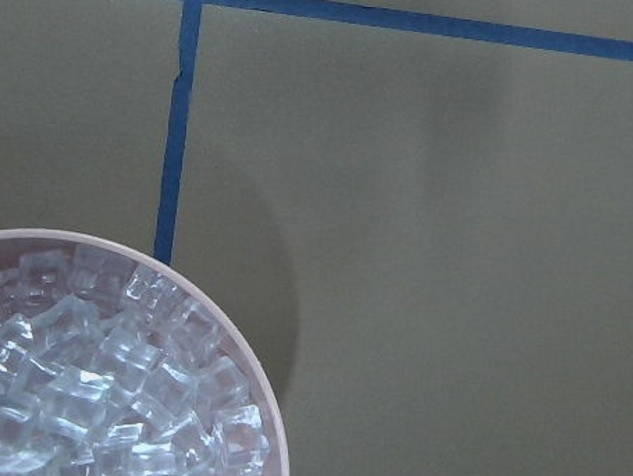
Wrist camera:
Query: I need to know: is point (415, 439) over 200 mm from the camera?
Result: yep
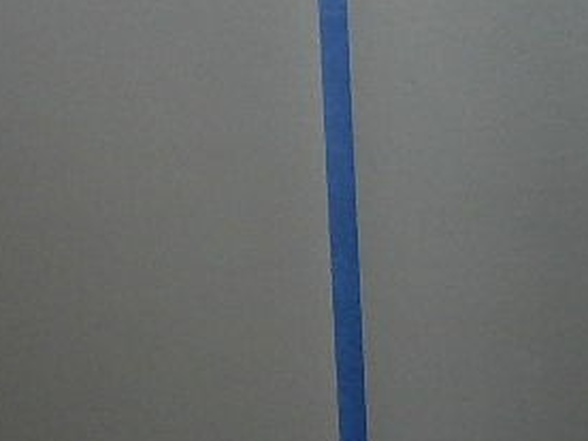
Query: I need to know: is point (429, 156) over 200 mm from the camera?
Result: yep
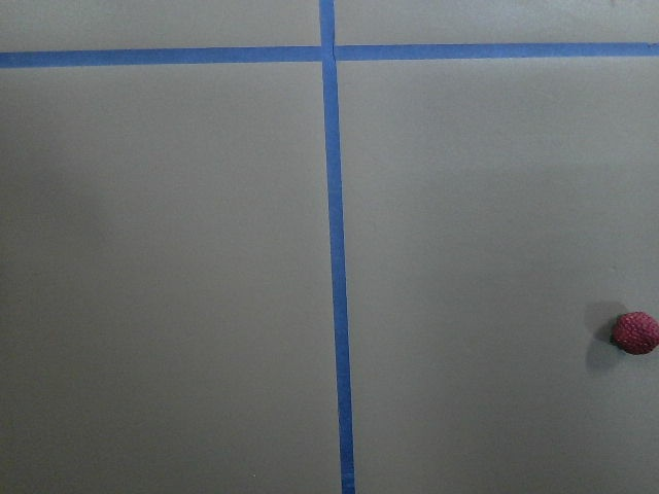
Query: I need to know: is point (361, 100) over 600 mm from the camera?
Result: nope
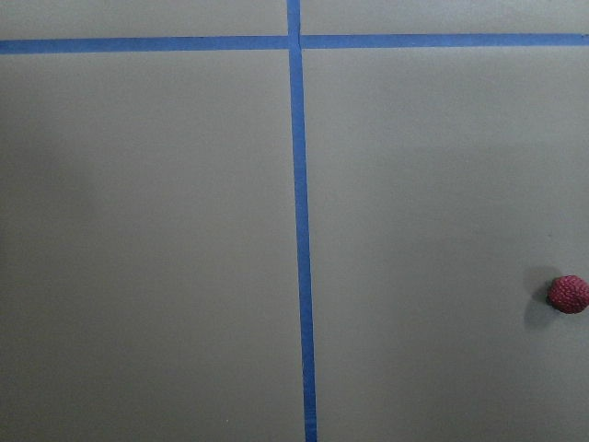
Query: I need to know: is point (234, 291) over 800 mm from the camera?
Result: nope
